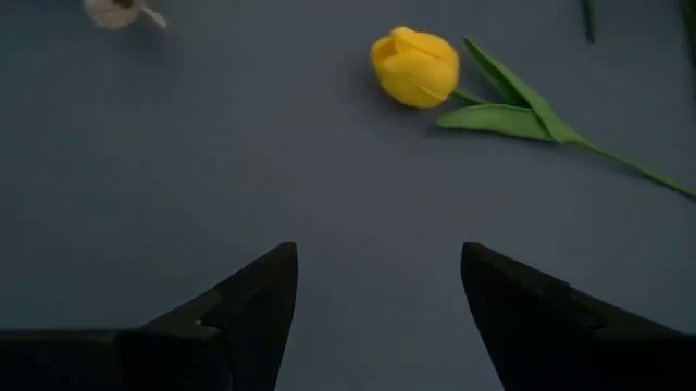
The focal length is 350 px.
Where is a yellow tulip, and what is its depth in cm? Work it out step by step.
Position in the image: (414, 66)
Edge pixels: (371, 57), (458, 80)
Apparent size = sqrt((458 - 371)^2 + (80 - 57)^2) = 90 px
Real size ≈ 4.4 cm
Depth = focal length * real size / apparent size = 350 * 4.4 / 90 = 17.1 cm
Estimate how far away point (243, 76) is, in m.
0.163
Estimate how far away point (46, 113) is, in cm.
13.2
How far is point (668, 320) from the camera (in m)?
0.243
